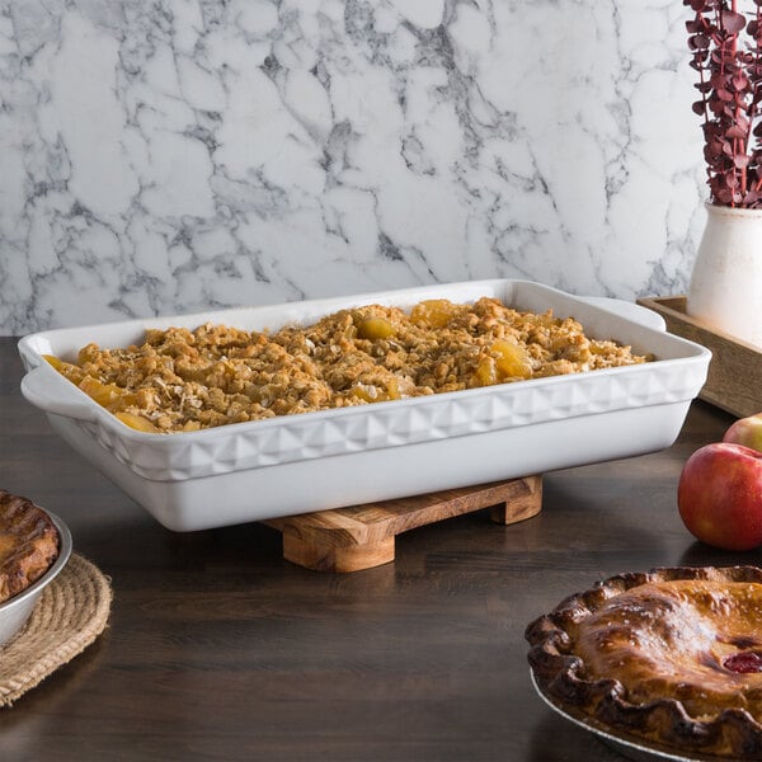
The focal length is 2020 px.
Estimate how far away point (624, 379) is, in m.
1.097
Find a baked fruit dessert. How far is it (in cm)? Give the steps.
Position in the image: (330, 363)
Edge pixels: (61, 374), (650, 358)
Apparent span = √((650 - 61)² + (374 - 358)²) = 589 px
Actual span ≈ 33.3 cm
Depth = focal length × actual span / apparent span = 2020 × 33.3 / 589 = 114.2 cm
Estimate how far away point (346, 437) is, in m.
1.024
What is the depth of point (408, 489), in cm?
106.3
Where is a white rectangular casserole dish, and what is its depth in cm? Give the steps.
Position in the image: (380, 427)
Edge pixels: (70, 442), (700, 386)
Apparent span = √((700 - 70)² + (442 - 386)²) = 632 px
Actual span ≈ 33.0 cm
Depth = focal length × actual span / apparent span = 2020 × 33.0 / 632 = 105.5 cm
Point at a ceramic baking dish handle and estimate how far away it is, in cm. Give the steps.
Position in the image: (56, 394)
Edge pixels: (24, 376), (94, 417)
Apparent span = √((94 - 24)² + (417 - 376)²) = 81 px
Actual span ≈ 4.2 cm
Depth = focal length × actual span / apparent span = 2020 × 4.2 / 81 = 104.7 cm
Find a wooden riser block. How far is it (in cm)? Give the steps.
Position in the image: (393, 520)
Edge pixels: (283, 550), (540, 489)
Apparent span = √((540 - 283)² + (550 - 489)²) = 264 px
Actual span ≈ 13.8 cm
Depth = focal length × actual span / apparent span = 2020 × 13.8 / 264 = 105.6 cm
